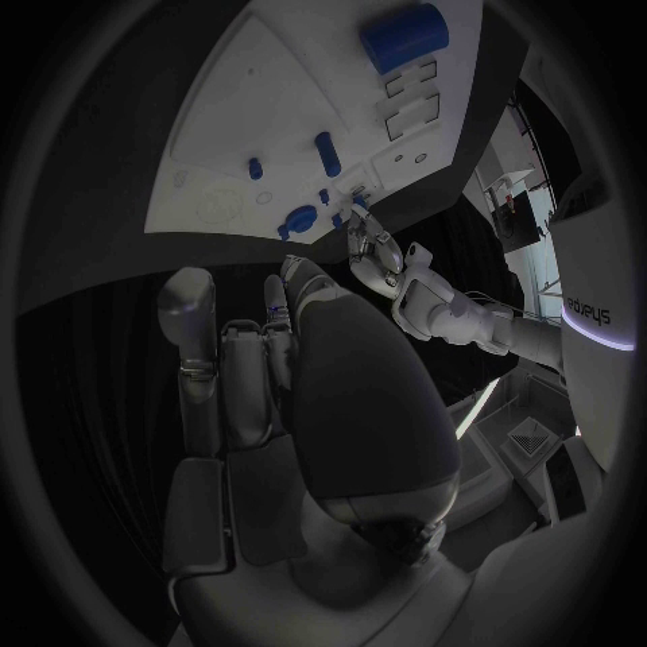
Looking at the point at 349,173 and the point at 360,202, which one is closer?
the point at 349,173

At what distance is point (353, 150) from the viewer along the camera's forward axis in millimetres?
193

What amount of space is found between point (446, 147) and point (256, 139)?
30.4cm

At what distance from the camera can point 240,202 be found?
0.211 meters

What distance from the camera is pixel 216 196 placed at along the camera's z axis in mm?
177

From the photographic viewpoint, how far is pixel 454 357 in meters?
1.016

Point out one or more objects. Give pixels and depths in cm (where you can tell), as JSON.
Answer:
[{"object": "white task board", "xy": [268, 121]}, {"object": "small blue peg", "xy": [326, 152], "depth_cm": 14.6}, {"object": "black table", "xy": [80, 161]}, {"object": "smaller blue peg", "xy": [254, 169], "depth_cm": 14.3}, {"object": "large blue cylinder", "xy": [403, 34]}]

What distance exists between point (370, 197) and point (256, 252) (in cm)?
26.9

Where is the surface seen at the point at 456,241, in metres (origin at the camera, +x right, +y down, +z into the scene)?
(0.977, -0.460, 1.016)

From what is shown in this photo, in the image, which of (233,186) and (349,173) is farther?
(349,173)

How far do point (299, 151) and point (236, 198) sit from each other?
0.322ft

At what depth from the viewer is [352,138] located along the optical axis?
172mm

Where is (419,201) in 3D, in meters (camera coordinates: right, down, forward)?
(0.296, -0.284, 0.435)

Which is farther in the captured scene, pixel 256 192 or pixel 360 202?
pixel 360 202

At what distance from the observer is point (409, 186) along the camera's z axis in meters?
0.334

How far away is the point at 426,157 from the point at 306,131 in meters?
0.227

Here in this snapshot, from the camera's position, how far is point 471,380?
1011 millimetres

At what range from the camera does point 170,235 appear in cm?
19.3
